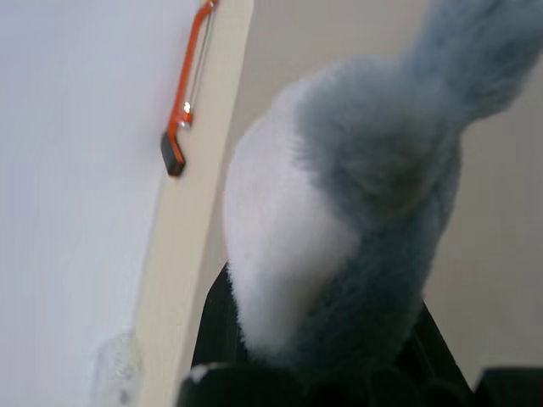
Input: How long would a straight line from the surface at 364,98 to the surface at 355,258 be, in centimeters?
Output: 3.0 centimeters
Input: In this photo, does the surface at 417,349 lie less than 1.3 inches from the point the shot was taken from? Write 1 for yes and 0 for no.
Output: 0
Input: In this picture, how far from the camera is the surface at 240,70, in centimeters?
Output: 32.2 centimeters
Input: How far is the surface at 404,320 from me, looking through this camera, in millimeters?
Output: 63 millimeters
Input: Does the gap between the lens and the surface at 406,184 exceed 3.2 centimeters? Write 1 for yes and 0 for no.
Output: 1
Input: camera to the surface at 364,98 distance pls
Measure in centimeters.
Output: 6.2 centimeters
